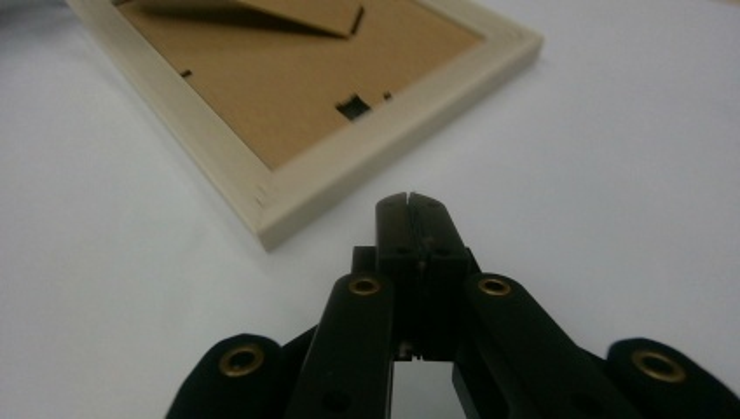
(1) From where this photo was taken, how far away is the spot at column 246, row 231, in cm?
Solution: Approximately 17.8 cm
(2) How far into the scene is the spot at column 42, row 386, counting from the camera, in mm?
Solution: Approximately 142 mm
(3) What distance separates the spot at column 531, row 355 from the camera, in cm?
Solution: Approximately 5.6 cm
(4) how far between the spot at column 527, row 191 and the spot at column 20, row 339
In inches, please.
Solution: Approximately 9.0 in
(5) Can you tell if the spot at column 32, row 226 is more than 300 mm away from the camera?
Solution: No
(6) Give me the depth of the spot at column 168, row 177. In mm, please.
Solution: Approximately 197 mm
